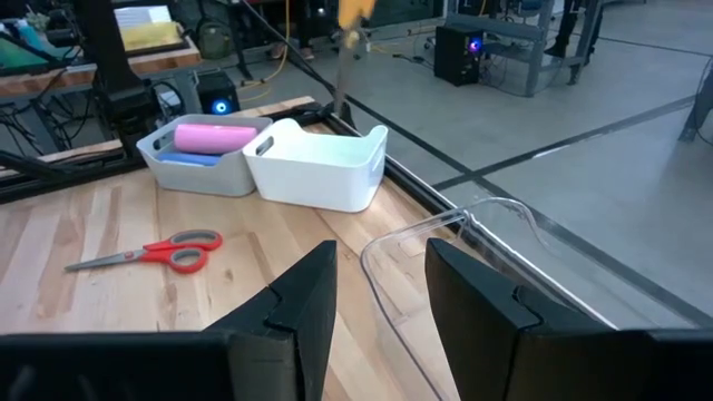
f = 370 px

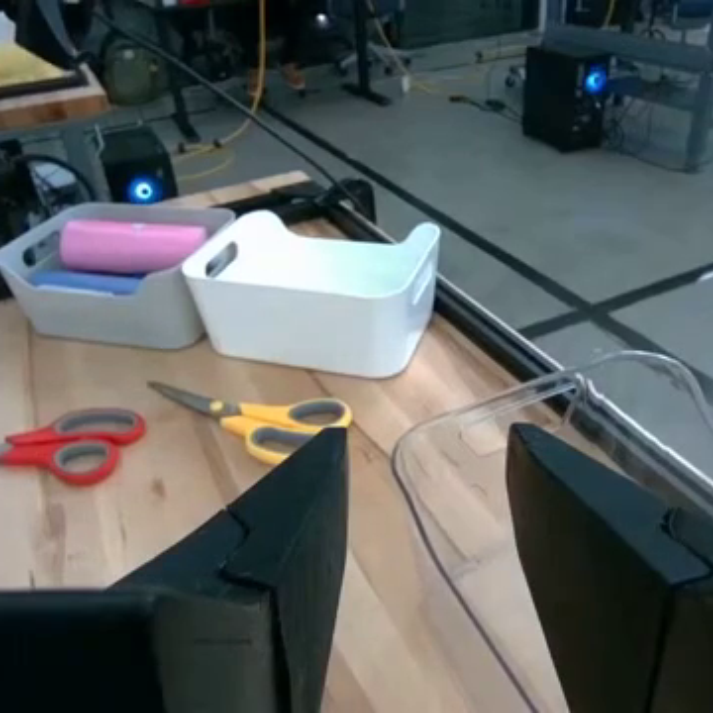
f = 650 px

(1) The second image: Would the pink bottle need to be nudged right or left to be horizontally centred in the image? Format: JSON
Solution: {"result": "right"}
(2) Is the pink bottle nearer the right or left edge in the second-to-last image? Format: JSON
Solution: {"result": "left"}
